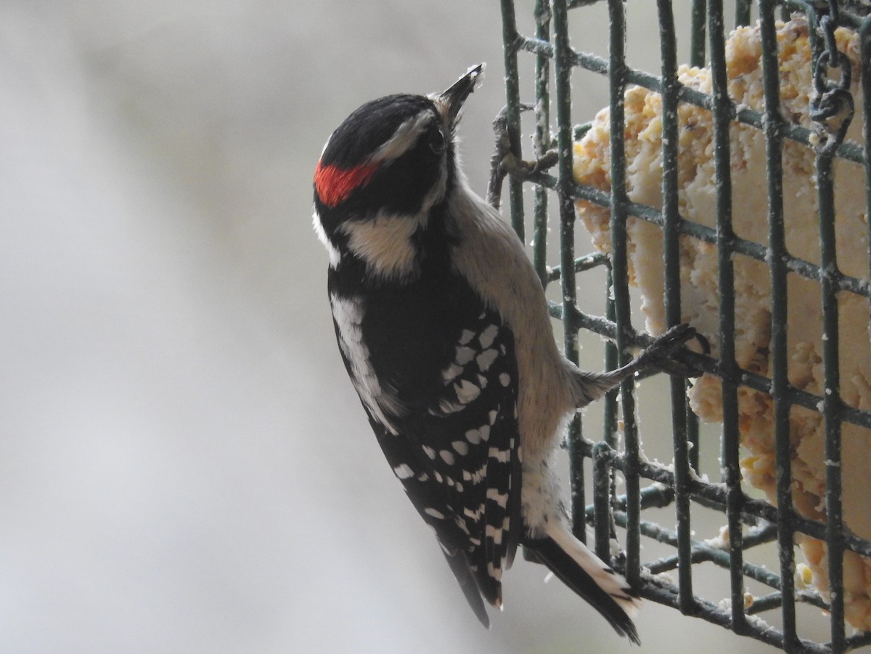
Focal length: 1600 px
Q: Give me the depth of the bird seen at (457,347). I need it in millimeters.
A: approximately 372 millimeters
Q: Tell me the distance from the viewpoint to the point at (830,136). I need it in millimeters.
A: approximately 289 millimeters
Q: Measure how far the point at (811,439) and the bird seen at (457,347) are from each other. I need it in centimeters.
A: approximately 8.5 centimeters
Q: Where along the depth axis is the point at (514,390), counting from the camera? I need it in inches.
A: approximately 14.9 inches
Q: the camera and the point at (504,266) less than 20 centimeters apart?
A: no
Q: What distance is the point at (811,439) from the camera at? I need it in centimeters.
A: approximately 33.2 centimeters
